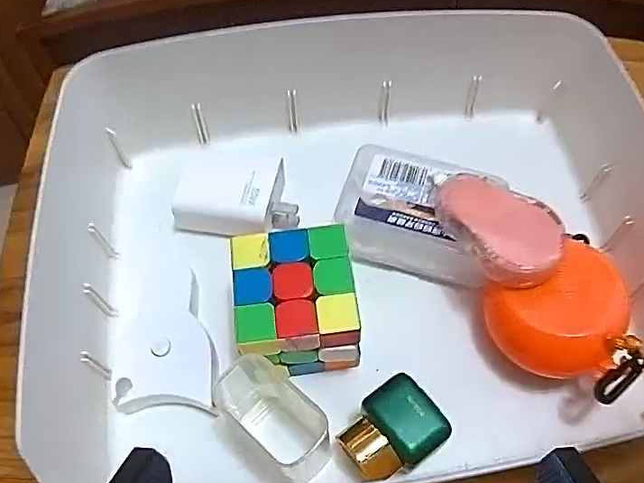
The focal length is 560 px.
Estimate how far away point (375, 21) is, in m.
0.273
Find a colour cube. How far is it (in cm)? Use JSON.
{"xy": [293, 292], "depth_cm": 23.7}
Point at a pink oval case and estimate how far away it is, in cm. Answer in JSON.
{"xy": [496, 224], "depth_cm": 25.4}
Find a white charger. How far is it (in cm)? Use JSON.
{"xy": [225, 197], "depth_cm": 28.8}
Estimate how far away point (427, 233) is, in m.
0.274
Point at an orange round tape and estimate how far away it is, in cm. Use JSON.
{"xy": [555, 320], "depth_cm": 24.3}
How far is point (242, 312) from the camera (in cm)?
23.4
